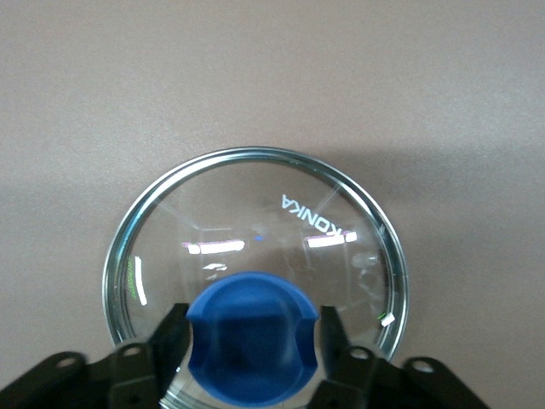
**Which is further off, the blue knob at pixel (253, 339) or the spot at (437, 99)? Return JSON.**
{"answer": "spot at (437, 99)"}

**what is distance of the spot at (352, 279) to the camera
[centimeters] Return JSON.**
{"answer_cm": 19.4}

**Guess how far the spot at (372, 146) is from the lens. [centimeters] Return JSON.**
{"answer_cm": 18.5}

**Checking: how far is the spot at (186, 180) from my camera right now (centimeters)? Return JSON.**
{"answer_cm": 18.5}

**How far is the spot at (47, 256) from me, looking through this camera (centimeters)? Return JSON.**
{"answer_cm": 19.0}

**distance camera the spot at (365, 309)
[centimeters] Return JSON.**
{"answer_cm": 19.6}

